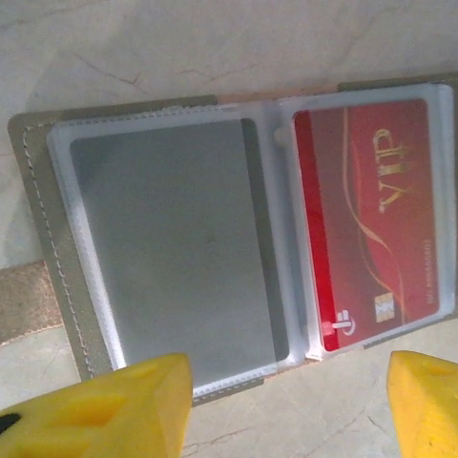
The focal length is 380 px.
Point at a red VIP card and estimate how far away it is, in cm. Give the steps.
Pixel: (364, 155)
Edges: (359, 106), (383, 332)
Apparent size = √((383 − 359)² + (332 − 106)²) = 227 px
Real size ≈ 8.5 cm
Distance = focal length × real size ÷ apparent size = 380 × 8.5 ÷ 227 = 14.2 cm
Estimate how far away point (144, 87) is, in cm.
11.4
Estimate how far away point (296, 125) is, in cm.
12.1
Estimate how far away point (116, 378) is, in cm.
7.6
